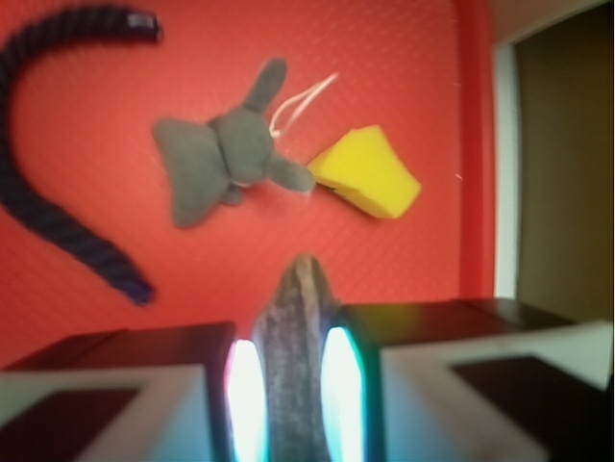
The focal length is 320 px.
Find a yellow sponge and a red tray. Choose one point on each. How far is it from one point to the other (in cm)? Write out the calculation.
Yellow sponge: at (359, 167), depth ≈ 17.5 cm
Red tray: at (410, 60), depth ≈ 20.2 cm
Offset in the image plane ≈ 8.8 cm
Depth offset = 20.2 - 17.5 = 2.7 cm
Distance = √(offset in the image plane² + depth offset²) = √(8.8² + 2.7²) = 9.2 cm
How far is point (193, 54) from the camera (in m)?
0.173
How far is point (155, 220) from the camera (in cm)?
17.6
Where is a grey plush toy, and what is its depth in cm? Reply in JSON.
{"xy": [227, 154], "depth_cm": 15.0}
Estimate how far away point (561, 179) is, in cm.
20.3
